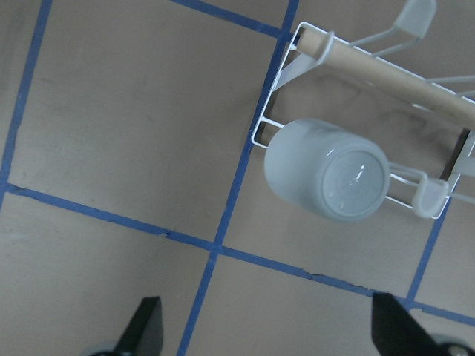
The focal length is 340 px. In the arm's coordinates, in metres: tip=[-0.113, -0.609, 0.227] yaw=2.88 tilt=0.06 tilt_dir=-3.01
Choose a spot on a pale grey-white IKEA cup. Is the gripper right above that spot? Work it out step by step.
Pale grey-white IKEA cup: at (325, 170)
Going straight down, the gripper lands at: (239, 217)
Offset right in the image ≈ 0.046 m
Offset up in the image ≈ 0.059 m
Image right, in the arm's axes = (cos(yaw), sin(yaw)) = (cos(2.88), sin(2.88)) = (-0.966, 0.259)
Image up, in the arm's axes = (-sin(yaw), cos(yaw)) = (-0.259, -0.966)
Move = offset right × image right + offset up × image up = 0.046 × (-0.966, 0.259) + 0.059 × (-0.259, -0.966) = (-0.060, -0.045) m
Target = tip + move = (-0.113, -0.609) + (-0.060, -0.045) = (-0.173, -0.654) m
Distance to move = √((-0.060)² + (-0.045)²) = 0.075 m
Lined up (within 0.02 m)? 0.075 ≥ 0.02, so no
